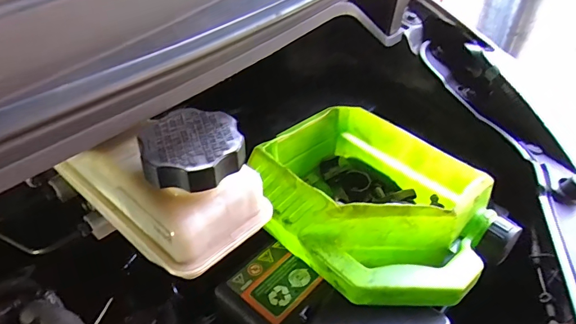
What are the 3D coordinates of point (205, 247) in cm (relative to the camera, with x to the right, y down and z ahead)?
(-5.0, 5.2, 26.1)

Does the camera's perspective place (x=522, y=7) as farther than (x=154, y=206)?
Yes

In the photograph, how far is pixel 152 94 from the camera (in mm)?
264

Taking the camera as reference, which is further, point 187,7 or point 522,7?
point 522,7

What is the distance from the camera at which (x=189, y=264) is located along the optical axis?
258 millimetres

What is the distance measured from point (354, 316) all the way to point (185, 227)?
173 mm

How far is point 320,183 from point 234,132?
261mm

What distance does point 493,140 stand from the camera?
20.76 inches

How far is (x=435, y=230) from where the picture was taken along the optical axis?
357 mm

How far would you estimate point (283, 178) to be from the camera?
15.00 inches

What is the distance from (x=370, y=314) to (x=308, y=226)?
8.5 centimetres

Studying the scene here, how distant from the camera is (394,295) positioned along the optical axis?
0.332 metres

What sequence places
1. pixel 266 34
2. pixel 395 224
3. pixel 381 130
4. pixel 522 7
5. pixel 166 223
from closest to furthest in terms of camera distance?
pixel 166 223 → pixel 266 34 → pixel 395 224 → pixel 381 130 → pixel 522 7

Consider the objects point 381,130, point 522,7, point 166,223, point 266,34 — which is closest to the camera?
point 166,223

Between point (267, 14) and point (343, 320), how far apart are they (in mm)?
245

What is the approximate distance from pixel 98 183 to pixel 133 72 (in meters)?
0.094

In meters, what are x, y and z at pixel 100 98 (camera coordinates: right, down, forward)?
(-0.104, -0.035, 0.239)

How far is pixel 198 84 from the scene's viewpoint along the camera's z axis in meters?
0.287

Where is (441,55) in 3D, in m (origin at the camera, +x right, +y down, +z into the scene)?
(0.201, -0.139, 0.562)

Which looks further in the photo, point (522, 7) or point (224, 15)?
point (522, 7)

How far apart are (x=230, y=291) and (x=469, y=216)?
22.2 centimetres

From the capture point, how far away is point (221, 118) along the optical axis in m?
0.264

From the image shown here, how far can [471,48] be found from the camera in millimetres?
540
